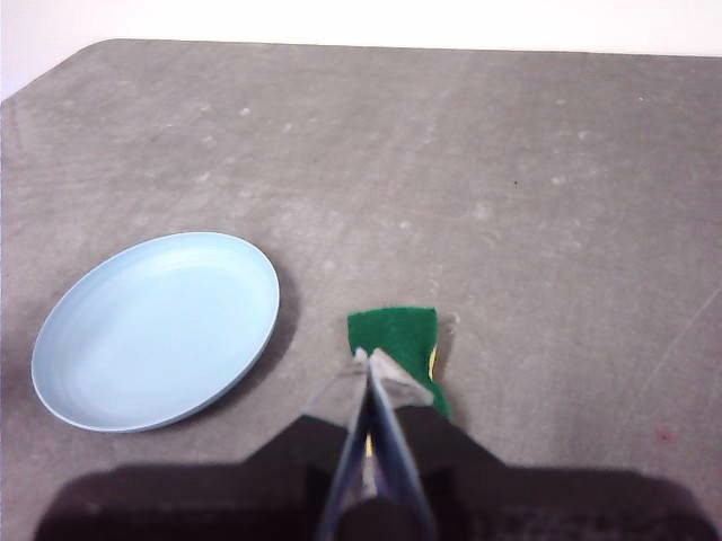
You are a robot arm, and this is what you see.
Question: Work out how far the spot at (519, 389) is from the cloth at (393, 333).
Answer: 9.8 centimetres

Question: What's the 3D distance the plate at (158, 328) to the spot at (552, 407)?
Answer: 32.2 centimetres

Question: The cloth at (393, 333) vs the plate at (158, 328): is the first one nearer the camera? (Y/N)
Answer: Y

